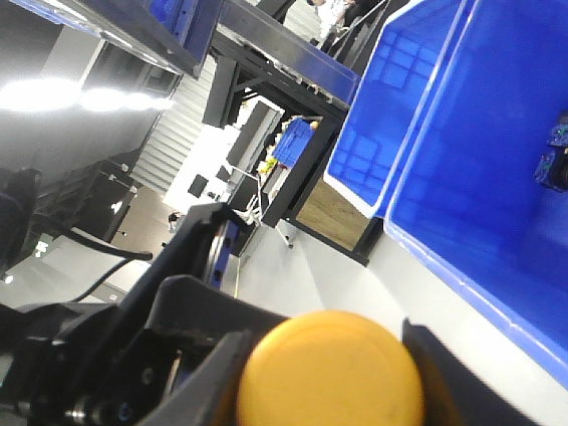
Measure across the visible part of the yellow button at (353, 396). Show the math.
True size ≈ 3.4 cm
Endpoints: (239, 396), (421, 396)
Apparent size = 421 - 239 = 182 px
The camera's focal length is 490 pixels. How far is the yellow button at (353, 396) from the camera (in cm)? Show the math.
Depth = focal length · true size / apparent size = 490 · 3.4 / 182 = 9.2 cm
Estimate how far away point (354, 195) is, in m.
0.77
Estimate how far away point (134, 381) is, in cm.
15.7
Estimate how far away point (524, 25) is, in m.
0.53
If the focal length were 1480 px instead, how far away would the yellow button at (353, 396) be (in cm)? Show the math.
Depth = focal length · true size / apparent size = 1480 · 3.4 / 182 = 27.6 cm
